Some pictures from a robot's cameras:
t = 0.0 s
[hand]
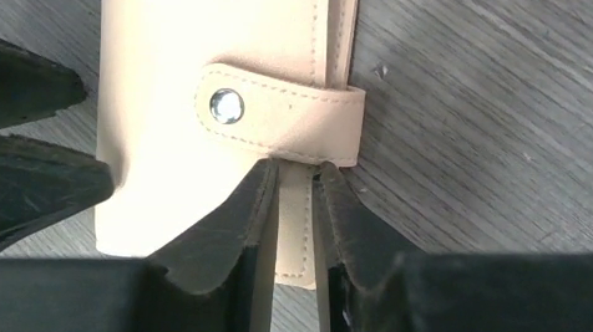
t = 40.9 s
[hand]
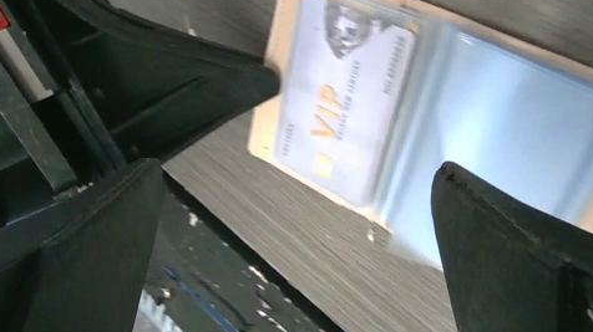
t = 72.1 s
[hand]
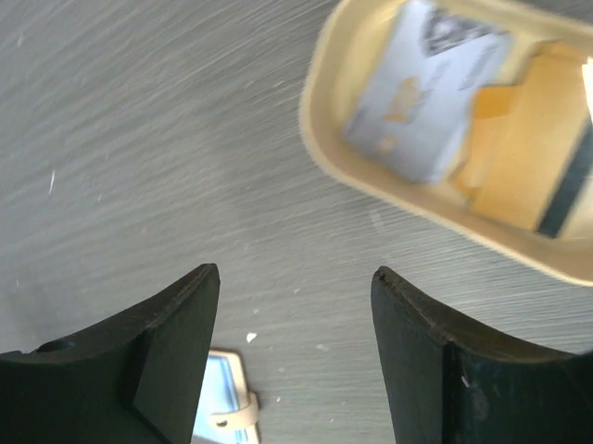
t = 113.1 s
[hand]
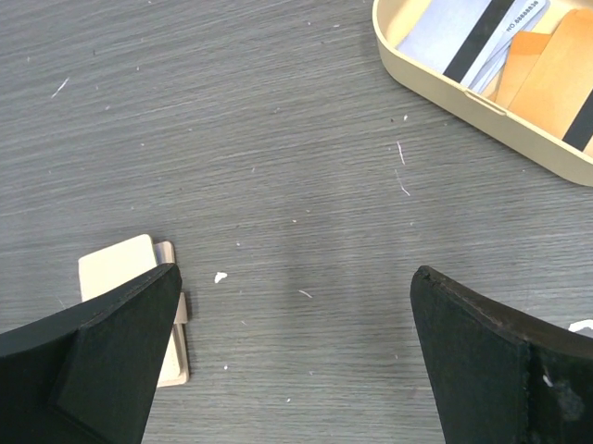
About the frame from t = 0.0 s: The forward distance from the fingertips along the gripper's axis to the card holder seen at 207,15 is 4 cm.
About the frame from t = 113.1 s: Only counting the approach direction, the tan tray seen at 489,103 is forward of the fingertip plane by 11 cm.
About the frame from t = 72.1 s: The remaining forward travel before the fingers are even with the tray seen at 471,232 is 5 cm.
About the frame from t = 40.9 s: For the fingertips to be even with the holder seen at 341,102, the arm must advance 7 cm.
